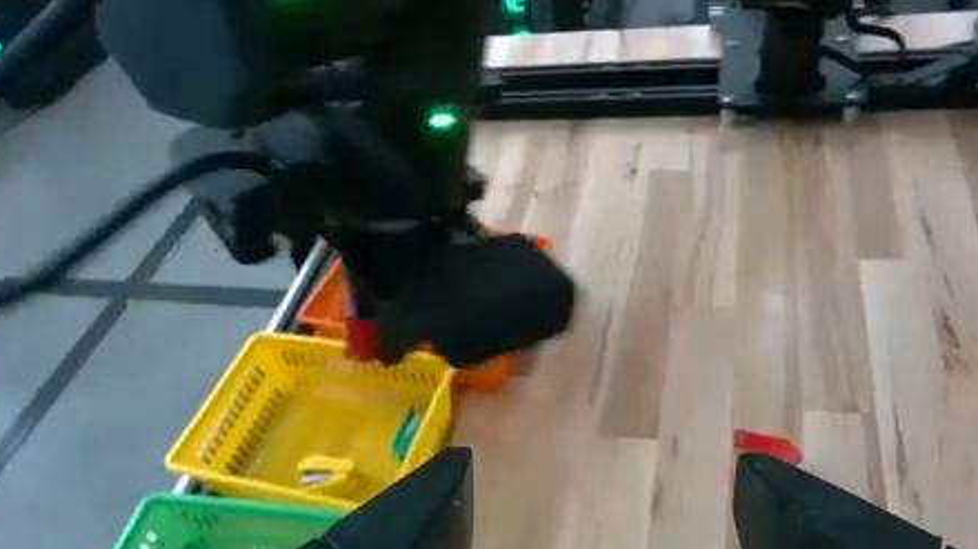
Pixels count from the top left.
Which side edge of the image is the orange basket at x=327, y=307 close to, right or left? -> Left
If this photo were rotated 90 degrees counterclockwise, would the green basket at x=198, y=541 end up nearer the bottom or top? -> Bottom
